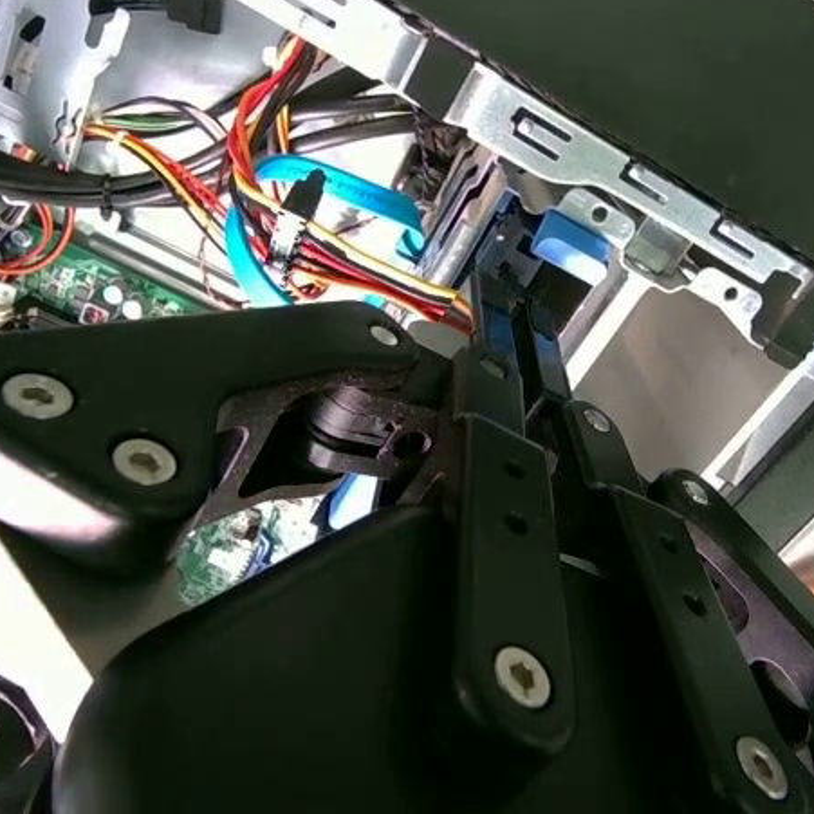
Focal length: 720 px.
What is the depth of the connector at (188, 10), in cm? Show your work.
Physical size ≈ 2.1 cm
Edge pixels: (166, 7), (223, 15)
Size in pixels = √((223 − 166)² + (15 − 7)²) = 58 px
Distance from the camera = focal length × physical size ÷ size in pixels = 720 × 2.1 ÷ 58 = 26.1 cm
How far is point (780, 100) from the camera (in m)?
0.128
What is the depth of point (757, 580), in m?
0.106
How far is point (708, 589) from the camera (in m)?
0.090
